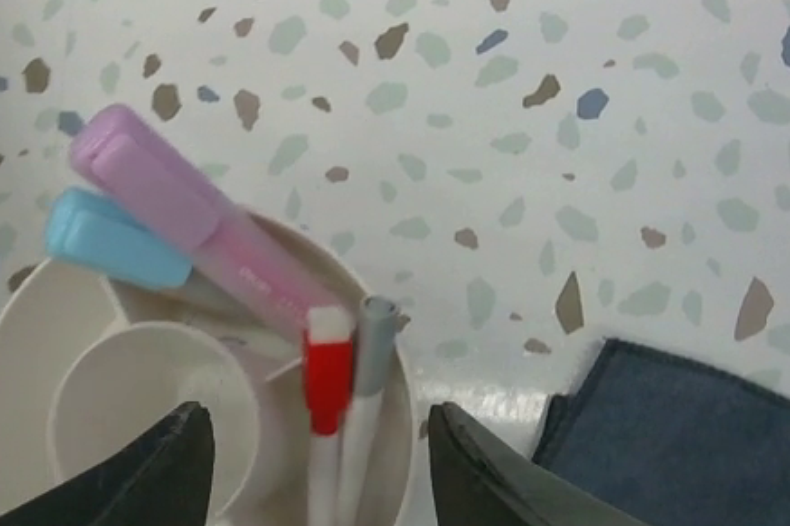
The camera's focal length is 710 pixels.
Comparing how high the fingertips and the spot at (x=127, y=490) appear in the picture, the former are higher.
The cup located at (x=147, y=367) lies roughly 78 millimeters from the fingertips.
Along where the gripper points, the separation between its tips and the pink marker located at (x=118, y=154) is 79 millimeters.
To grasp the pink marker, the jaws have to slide left.
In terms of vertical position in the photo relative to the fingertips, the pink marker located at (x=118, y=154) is further up.
